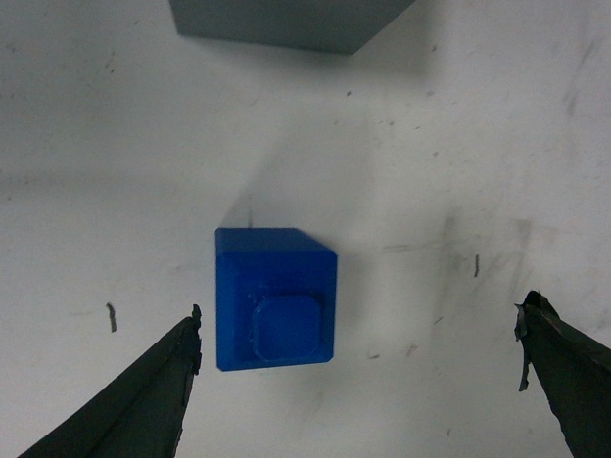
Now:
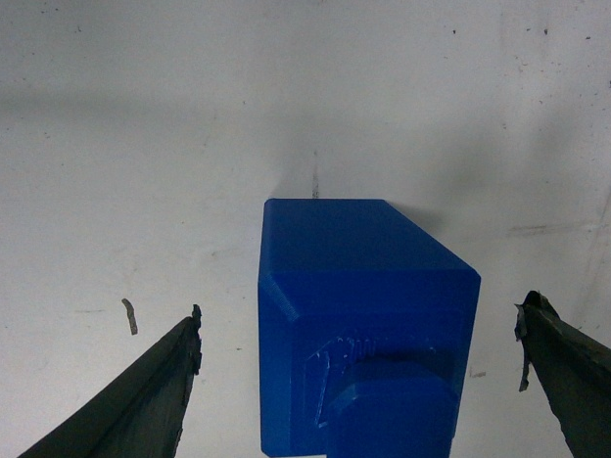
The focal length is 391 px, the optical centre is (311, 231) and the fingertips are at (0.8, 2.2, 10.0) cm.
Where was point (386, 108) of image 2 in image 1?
[295, 169]
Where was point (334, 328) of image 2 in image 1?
[257, 280]
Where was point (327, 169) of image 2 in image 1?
[258, 208]
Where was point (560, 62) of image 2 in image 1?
[402, 141]
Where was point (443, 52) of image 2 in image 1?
[330, 134]
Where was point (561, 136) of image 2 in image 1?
[409, 186]
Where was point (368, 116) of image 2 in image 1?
[284, 174]
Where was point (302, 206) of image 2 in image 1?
[241, 232]
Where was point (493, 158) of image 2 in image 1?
[367, 200]
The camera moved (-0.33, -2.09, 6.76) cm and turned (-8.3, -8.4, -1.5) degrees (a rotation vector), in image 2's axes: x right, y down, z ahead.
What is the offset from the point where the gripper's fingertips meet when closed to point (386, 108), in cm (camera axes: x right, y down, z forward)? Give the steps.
Same point in image 1: (295, 169)
Lens distortion: small
Without the rotation = (295, 169) rotated by (8.3, 8.4, 1.5) degrees = (355, 109)
Parallax in x = 355 - 386 = -31 px
Pixels from centre = 355 - 311 = 44 px
Depth = (focal length * move right - pixels from centre * move ahead) / parallax = (391 * (-0.33) - 44 * 6.76) / (-31) = (-129.03 - 297.44) / (-31) = -426.47 / (-31) = 13.8 cm
Right of the camera = (x - centre x) * depth / focal length = (386 - 311) * 13.8 / 391 = 2.6 cm
Down from the camera = (y - centre y) * depth / focal length = (108 - 231) * 13.8 / 391 = -4.3 cm
From the fingertips = (right, down, depth) - fingertips = (2.6, -4.3, 13.8) - (0.8, 2.2, 10.0) = (1.8, -6.5, 3.8) cm
If I closed now, would that point be between the fingertips? no
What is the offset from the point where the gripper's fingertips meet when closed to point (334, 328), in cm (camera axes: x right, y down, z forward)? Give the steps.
Same point in image 1: (257, 280)
Lens distortion: small
Without the rotation = (257, 280) rotated by (8.3, 8.4, 1.5) degrees = (314, 222)
Parallax in y = 222 - 328 = -106 px
Pixels from centre = 222 - 231 = -9 px
Depth = (focal length * move down - pixels from centre * move ahead) / parallax = (391 * (-2.09) - (-9) * 6.76) / (-106) = (-817.19 - (-60.84)) / (-106) = -756.35 / (-106) = 7.1 cm
Right of the camera = (x - centre x) * depth / focal length = (334 - 311) * 7.1 / 391 = 0.4 cm
Down from the camera = (y - centre y) * depth / focal length = (328 - 231) * 7.1 / 391 = 1.8 cm
From the fingertips = (right, down, depth) - fingertips = (0.4, 1.8, 7.1) - (0.8, 2.2, 10.0) = (-0.4, -0.4, -2.9) cm
If I closed now, would that point be between the fingertips? no
